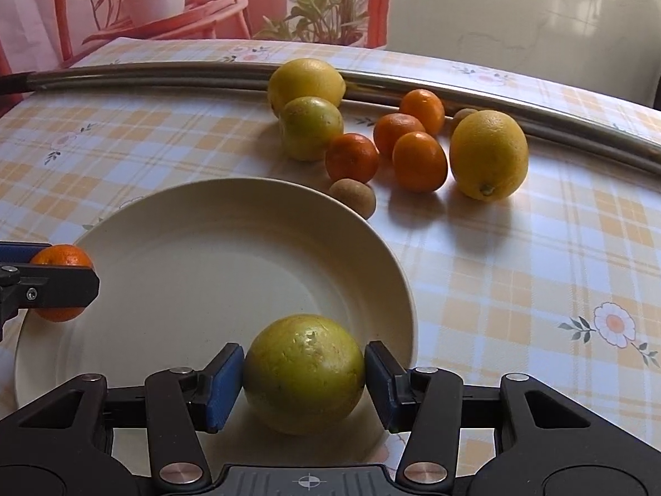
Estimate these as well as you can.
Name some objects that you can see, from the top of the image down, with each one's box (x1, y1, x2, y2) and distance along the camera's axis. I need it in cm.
- yellow lemon: [268, 58, 346, 116], 29.6 cm
- yellow lemon: [449, 110, 529, 201], 22.8 cm
- beige round plate: [15, 178, 416, 475], 23.1 cm

